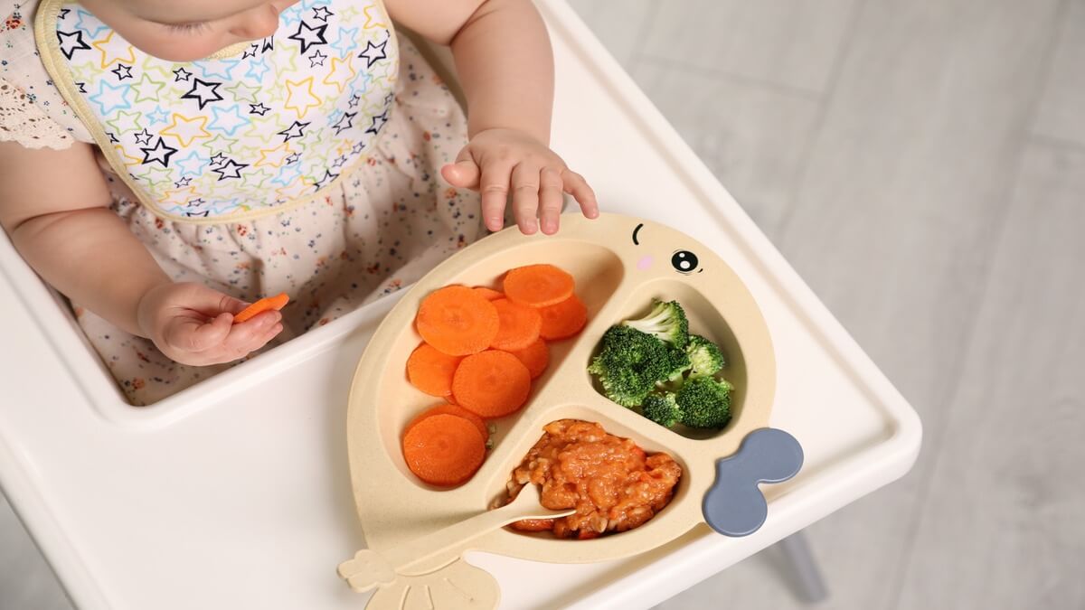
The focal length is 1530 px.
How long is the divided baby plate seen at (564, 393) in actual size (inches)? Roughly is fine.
10
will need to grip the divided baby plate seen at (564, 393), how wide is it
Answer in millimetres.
177
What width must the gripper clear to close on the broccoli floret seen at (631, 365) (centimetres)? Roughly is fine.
5
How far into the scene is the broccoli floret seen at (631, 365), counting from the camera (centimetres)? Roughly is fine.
79
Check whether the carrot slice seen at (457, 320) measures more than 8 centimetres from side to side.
no
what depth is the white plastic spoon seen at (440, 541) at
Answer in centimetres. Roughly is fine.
73
